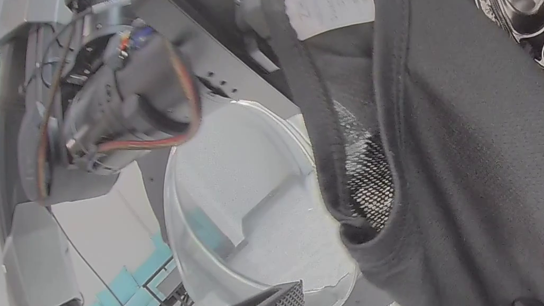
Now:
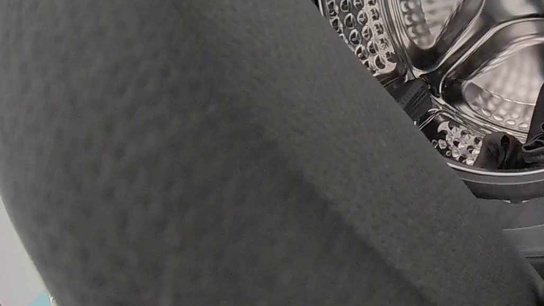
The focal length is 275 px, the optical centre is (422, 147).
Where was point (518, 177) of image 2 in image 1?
out of view
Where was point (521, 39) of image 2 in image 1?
out of view
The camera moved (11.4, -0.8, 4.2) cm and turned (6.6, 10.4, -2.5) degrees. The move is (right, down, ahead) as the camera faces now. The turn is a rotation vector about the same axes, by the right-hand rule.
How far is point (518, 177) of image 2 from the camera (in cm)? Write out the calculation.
Match in image 1: out of view, so can't triangulate
Depth ≈ 23.3 cm
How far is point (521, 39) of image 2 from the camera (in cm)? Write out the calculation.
Match in image 1: out of view, so can't triangulate
Depth ≈ 37.0 cm
